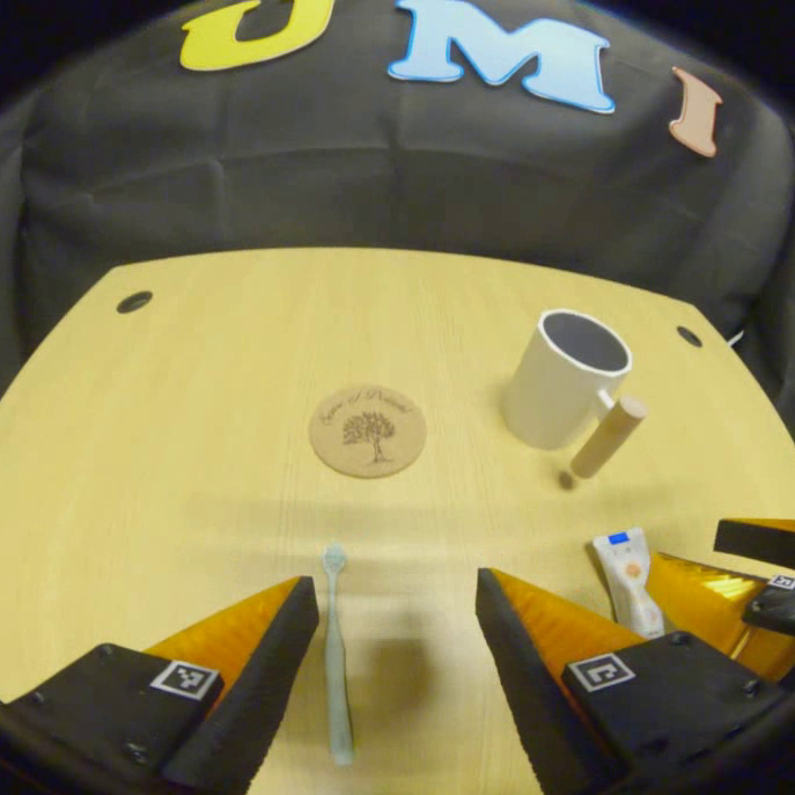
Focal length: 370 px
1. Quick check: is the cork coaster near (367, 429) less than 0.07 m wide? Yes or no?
No.
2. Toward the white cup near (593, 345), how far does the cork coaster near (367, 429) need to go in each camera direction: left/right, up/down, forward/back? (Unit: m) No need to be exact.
right: 0.20, up: 0.09, back: 0.03
